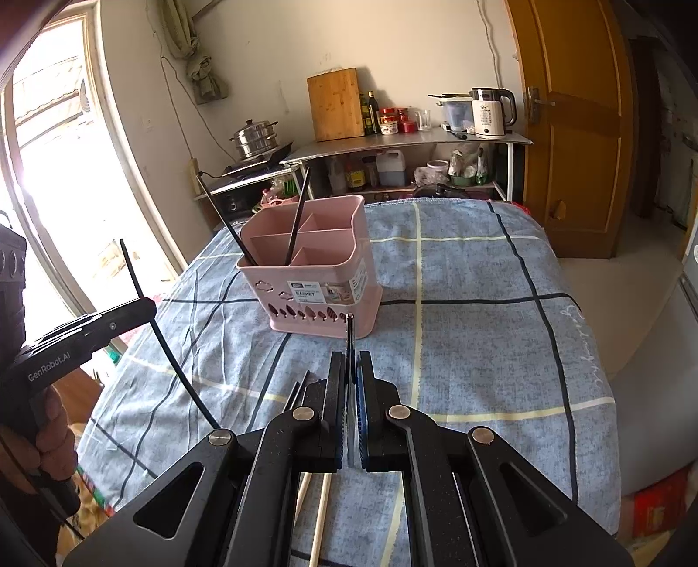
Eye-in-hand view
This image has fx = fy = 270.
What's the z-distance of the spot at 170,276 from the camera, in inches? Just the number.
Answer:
59.5
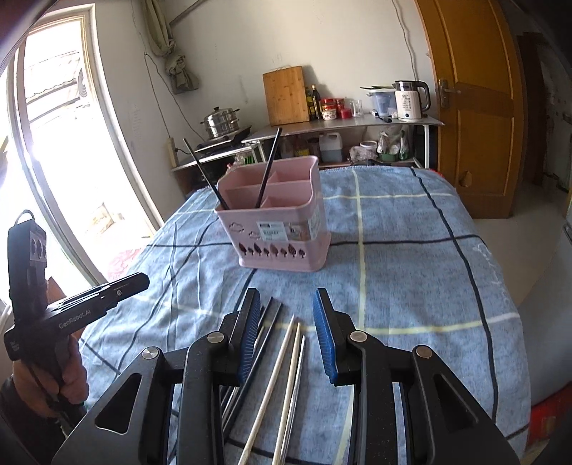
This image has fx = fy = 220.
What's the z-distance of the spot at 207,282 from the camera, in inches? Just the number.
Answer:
14.0
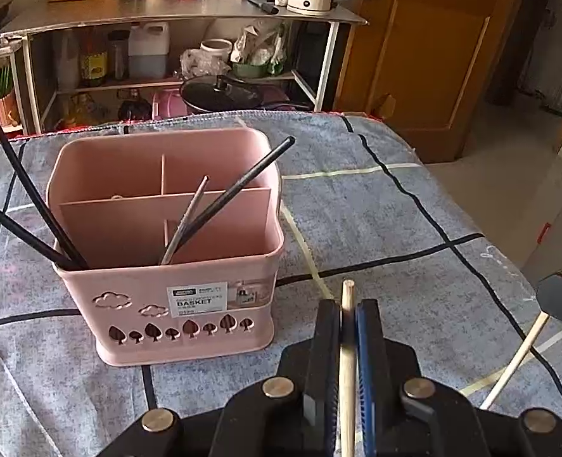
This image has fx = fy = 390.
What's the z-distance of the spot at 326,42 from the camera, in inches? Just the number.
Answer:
47.7
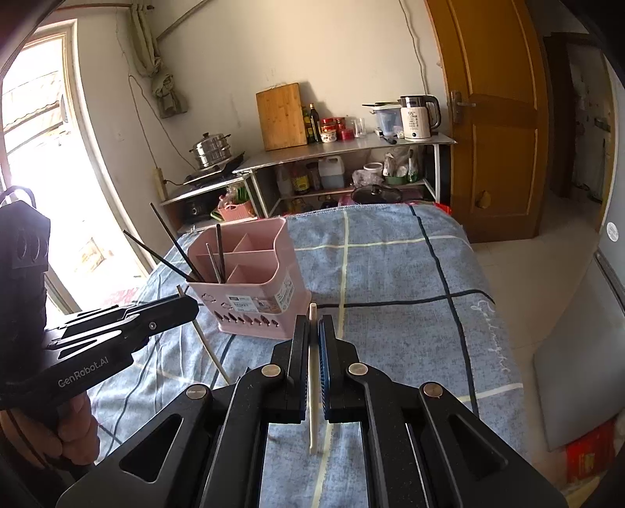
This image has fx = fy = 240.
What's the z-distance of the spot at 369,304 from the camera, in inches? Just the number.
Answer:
13.6
